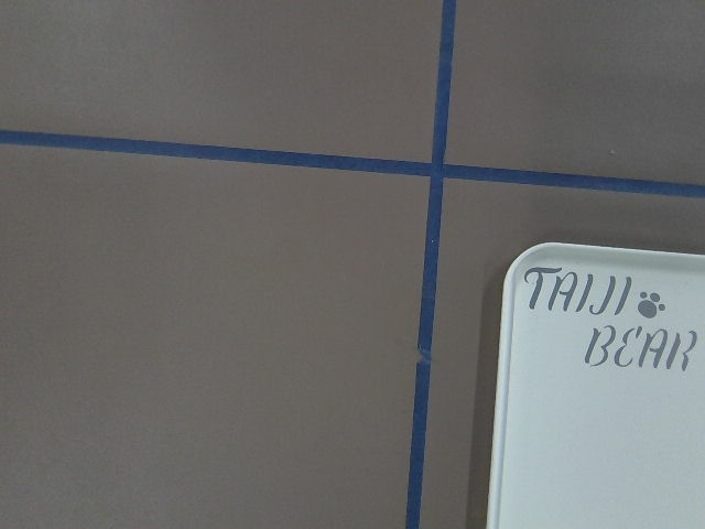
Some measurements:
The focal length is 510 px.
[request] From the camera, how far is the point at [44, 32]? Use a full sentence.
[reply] The point at [44, 32] is at a depth of 0.376 metres.
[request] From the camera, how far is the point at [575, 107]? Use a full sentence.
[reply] The point at [575, 107] is at a depth of 0.378 metres.
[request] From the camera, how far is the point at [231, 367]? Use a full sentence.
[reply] The point at [231, 367] is at a depth of 0.369 metres.
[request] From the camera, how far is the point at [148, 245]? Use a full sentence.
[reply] The point at [148, 245] is at a depth of 0.371 metres.
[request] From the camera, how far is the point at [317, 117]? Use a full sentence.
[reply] The point at [317, 117] is at a depth of 0.376 metres.
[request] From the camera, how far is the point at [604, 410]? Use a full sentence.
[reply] The point at [604, 410] is at a depth of 0.368 metres.
